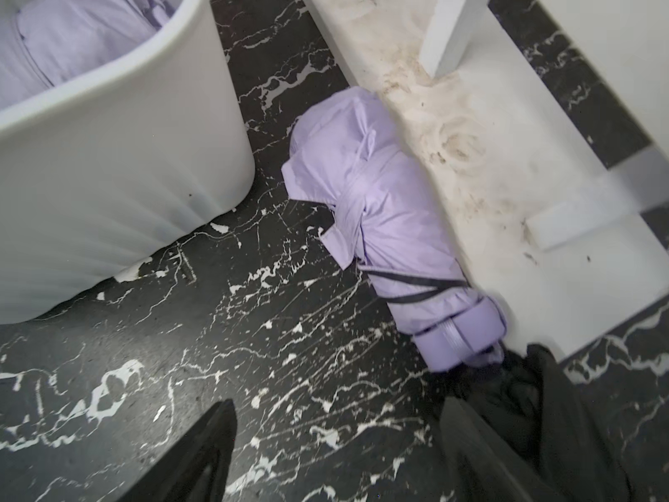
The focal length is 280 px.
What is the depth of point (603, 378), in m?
0.204
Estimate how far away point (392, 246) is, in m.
0.185
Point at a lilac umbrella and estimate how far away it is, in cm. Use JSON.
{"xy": [348, 168], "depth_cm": 18.2}
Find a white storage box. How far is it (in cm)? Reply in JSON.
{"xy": [91, 173], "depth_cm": 11.3}
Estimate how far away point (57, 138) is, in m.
0.093
